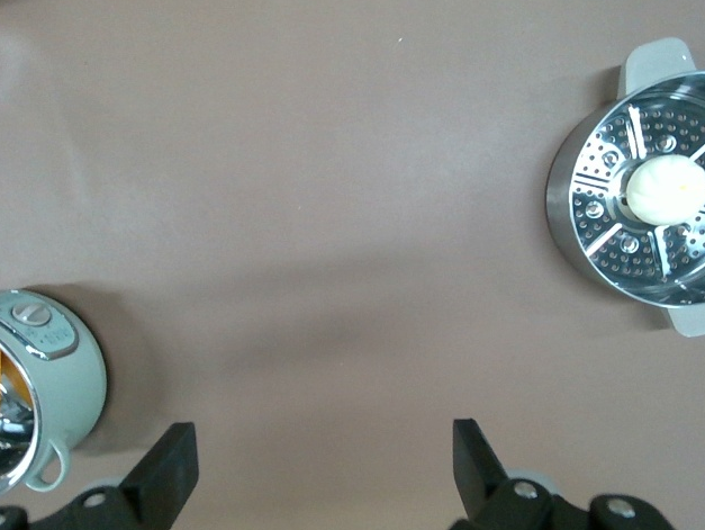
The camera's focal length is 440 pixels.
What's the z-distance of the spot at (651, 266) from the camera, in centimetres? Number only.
52.3
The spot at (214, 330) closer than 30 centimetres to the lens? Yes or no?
No.
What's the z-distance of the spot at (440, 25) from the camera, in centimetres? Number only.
51.2
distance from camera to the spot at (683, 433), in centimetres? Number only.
54.8
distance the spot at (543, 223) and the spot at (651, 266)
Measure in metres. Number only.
0.140
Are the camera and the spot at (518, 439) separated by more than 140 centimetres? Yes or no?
No.
